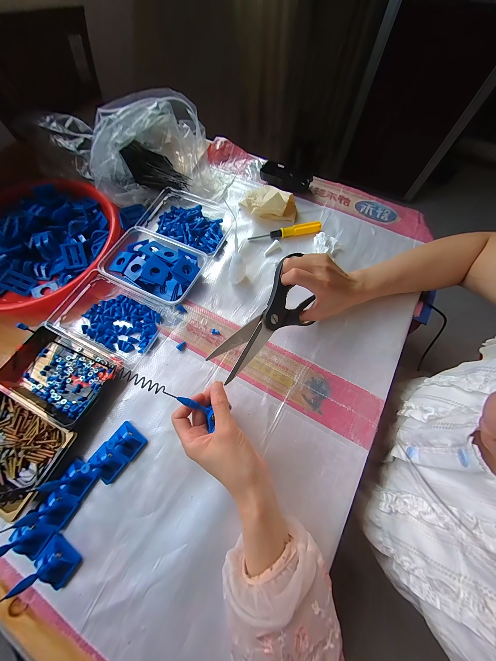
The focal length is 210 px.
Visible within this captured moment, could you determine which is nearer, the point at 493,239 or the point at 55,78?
the point at 493,239

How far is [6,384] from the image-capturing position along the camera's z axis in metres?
0.32

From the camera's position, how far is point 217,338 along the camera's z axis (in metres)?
0.35

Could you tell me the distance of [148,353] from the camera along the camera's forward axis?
0.35 m

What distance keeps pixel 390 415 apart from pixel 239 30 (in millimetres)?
1393

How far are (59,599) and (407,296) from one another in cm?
62.2

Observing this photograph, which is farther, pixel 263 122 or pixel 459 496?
pixel 263 122

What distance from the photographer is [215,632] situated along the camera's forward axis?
237 millimetres

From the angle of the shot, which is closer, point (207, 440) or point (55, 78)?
point (207, 440)

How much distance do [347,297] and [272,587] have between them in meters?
0.33

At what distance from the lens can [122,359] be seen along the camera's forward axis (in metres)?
0.34

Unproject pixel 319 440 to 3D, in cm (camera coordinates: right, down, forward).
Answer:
(9.9, 15.4, 29.9)

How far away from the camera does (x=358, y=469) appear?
285 millimetres

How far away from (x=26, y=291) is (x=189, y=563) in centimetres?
49.7

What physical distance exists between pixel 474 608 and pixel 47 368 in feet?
1.79

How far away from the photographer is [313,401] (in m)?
0.32

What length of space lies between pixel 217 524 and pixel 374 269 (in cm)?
42.3

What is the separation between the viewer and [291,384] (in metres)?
0.33

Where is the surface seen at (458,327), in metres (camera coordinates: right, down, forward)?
(0.990, -0.013, 1.012)

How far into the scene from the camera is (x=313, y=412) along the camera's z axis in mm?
312

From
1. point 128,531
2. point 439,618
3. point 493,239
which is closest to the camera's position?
point 439,618

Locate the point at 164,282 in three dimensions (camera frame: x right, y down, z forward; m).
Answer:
(-0.146, -0.083, 0.374)

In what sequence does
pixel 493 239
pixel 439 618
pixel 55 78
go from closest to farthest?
pixel 439 618 → pixel 493 239 → pixel 55 78
